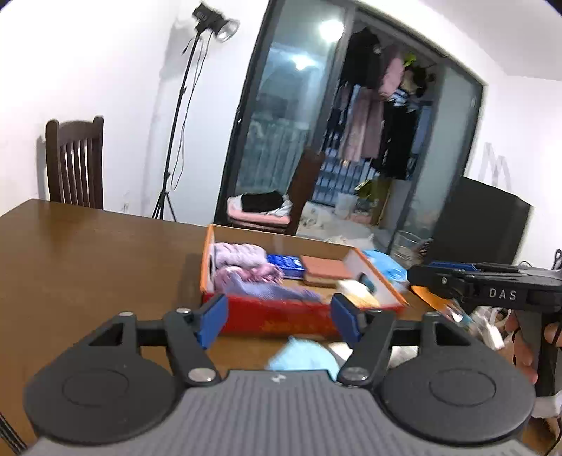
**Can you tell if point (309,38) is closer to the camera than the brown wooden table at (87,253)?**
no

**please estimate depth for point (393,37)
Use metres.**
1.900 metres

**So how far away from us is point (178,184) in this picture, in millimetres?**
1776 millimetres

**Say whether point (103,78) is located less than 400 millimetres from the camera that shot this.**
no

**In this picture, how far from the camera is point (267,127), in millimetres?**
1923 millimetres

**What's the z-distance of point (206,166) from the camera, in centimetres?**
178.4 centimetres

